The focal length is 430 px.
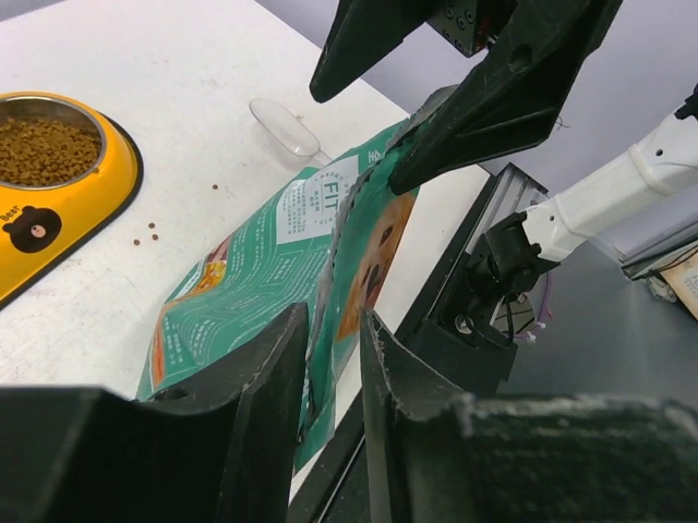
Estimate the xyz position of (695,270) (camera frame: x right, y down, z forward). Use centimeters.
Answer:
(62.0, 0.8, 75.3)

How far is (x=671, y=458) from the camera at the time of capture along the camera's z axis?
3.0 centimetres

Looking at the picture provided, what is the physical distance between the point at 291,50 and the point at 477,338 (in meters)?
0.593

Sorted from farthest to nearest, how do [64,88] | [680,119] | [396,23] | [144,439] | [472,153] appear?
[64,88], [680,119], [396,23], [472,153], [144,439]

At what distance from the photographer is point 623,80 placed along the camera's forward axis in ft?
2.089

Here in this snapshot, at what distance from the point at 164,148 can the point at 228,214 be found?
5.18 inches

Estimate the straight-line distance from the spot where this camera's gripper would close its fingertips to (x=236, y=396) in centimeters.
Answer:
7.8

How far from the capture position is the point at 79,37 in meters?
0.624

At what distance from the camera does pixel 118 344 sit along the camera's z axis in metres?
0.451

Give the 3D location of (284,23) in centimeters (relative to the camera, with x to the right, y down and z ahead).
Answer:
(-11.9, -46.1, 80.6)

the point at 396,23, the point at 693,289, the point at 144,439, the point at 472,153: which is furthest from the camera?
the point at 693,289

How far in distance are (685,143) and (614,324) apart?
0.425 metres

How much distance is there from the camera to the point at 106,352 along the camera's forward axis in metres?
0.444

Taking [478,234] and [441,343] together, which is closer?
[441,343]

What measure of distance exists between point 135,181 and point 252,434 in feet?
1.802

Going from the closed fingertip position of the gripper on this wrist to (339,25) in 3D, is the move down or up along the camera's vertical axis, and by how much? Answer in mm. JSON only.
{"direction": "up", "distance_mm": 136}

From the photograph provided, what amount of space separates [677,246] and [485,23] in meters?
0.724

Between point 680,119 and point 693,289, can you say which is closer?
point 680,119

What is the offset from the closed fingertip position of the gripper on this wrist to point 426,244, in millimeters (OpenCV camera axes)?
(129, -51, 515)

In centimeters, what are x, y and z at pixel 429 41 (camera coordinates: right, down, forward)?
(14.3, -39.0, 73.8)

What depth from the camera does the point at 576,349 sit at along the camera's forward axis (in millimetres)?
666

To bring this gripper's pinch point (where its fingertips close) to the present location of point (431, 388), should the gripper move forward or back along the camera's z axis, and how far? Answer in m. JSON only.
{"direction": "back", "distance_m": 0.070}

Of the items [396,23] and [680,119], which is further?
[680,119]

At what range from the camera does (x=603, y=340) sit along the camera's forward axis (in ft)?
2.281

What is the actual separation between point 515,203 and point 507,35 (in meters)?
0.677

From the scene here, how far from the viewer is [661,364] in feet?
2.343

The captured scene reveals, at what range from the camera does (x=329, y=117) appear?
2.374 feet
